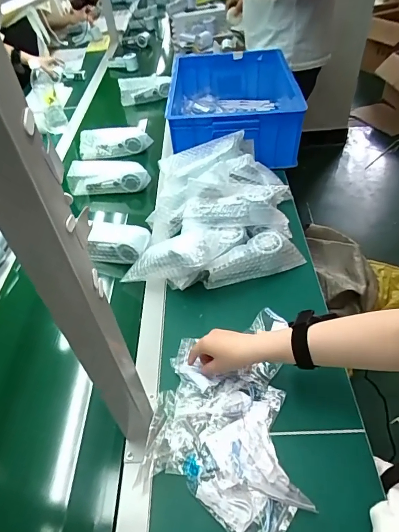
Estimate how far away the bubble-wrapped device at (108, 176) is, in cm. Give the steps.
Endpoints: (66, 178), (150, 178)
Physical size ≈ 22.3 cm
Size in the image = 150 - 66 = 84 px
Focal length ≈ 370 px
Distance = focal length · physical size / size in the image = 370 · 22.3 / 84 = 98.2 cm
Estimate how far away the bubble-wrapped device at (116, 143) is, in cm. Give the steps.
Endpoints: (79, 145), (153, 141)
Physical size ≈ 22.2 cm
Size in the image = √((153 - 79)² + (145 - 141)²) = 74 px
Distance = focal length · physical size / size in the image = 370 · 22.2 / 74 = 111.0 cm
